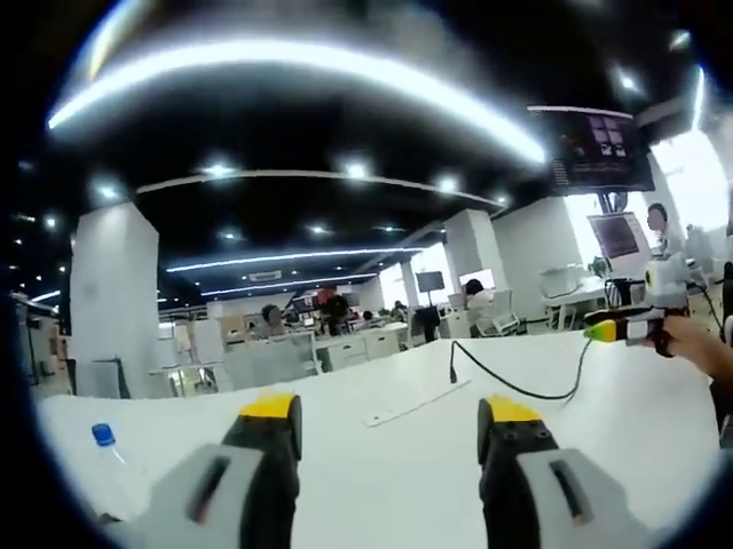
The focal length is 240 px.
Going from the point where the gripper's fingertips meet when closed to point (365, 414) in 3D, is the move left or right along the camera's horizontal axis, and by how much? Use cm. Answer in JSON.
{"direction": "left", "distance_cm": 3.7}

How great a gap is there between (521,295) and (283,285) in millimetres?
5651

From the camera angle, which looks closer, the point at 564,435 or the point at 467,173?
the point at 564,435

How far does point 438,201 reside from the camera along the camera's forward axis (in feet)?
14.626

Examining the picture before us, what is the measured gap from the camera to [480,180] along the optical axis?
3.669 meters

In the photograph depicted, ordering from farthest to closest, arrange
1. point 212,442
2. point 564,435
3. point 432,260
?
1. point 432,260
2. point 212,442
3. point 564,435

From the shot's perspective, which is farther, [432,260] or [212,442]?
[432,260]

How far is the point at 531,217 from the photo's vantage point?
14.654ft

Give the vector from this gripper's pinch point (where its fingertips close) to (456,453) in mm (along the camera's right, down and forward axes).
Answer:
(106, 193, 146)

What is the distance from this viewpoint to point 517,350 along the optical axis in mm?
693

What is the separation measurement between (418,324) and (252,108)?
9.367 feet

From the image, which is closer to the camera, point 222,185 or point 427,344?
point 427,344

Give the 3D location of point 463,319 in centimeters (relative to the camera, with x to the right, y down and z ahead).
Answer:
(111.1, 52.1, 323.2)

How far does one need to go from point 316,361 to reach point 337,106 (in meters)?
2.512

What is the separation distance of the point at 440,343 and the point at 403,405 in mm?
740

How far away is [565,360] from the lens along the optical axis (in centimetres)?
45.3

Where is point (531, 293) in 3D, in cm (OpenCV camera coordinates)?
(327.7, 24.2, 463.8)

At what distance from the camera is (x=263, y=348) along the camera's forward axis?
1.057m

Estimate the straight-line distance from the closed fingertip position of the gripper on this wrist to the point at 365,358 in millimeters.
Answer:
2434

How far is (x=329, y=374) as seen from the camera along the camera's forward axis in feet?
3.100

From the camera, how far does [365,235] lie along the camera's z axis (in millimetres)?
5417

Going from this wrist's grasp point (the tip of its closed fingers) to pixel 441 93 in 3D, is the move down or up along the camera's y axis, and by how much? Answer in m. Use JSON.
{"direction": "up", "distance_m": 1.732}

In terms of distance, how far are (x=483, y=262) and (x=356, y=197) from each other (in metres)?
2.502

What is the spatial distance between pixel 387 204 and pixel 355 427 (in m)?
4.204

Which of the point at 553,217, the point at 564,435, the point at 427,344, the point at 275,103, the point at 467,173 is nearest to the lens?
the point at 564,435

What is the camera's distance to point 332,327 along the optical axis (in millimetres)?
3284

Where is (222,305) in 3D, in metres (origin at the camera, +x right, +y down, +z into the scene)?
(-3.789, 0.554, 4.774)
